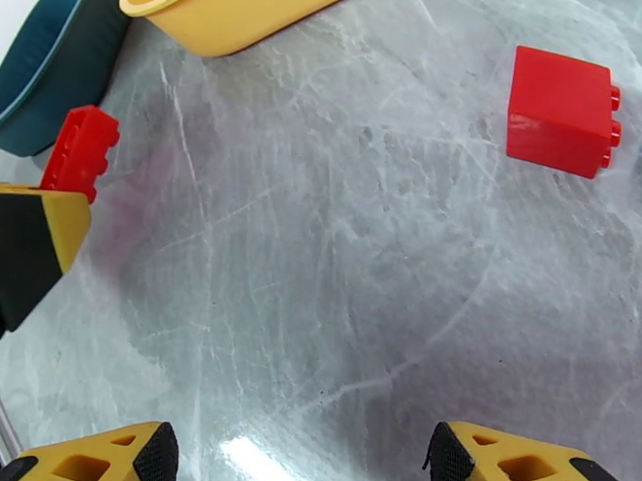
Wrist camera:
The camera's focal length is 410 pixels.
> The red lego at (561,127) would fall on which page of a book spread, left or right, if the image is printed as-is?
Right.
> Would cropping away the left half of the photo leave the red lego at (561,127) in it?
Yes.
